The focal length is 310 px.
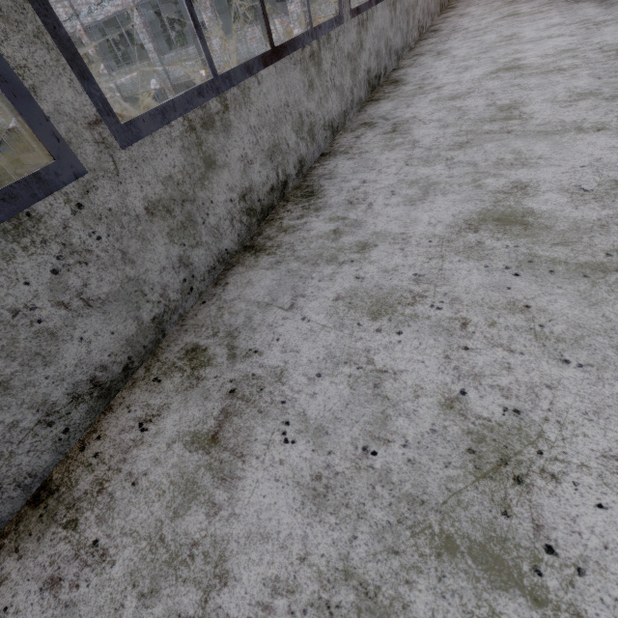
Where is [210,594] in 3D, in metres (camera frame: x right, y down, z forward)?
(-0.27, 0.79, 0.85)

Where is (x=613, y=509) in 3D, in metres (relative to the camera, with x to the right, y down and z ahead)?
(0.77, 0.51, 0.78)

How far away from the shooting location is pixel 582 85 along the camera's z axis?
2631 millimetres

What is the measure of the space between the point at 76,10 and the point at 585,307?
27.0 m

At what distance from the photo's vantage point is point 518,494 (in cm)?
84

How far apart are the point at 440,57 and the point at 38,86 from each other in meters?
5.38

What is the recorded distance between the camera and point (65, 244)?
1184 millimetres

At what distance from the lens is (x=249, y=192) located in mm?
2111

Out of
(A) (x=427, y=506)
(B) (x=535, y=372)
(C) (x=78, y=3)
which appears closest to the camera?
(A) (x=427, y=506)

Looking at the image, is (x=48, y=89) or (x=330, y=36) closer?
(x=48, y=89)

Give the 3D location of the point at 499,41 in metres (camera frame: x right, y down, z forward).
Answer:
(2.70, -3.80, 4.38)

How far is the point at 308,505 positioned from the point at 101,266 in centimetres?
123

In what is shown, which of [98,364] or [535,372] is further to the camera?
[98,364]

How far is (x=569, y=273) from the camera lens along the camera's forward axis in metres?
1.31

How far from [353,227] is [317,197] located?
0.57 metres

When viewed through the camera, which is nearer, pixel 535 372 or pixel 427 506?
pixel 427 506

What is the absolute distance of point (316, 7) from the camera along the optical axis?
13141mm

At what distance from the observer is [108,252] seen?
133 centimetres

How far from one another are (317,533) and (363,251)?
133 centimetres

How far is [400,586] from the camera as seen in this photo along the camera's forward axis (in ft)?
2.54

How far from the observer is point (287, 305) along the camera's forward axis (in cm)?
159

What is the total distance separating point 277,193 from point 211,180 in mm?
709

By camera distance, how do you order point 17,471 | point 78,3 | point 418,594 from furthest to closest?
point 78,3
point 17,471
point 418,594
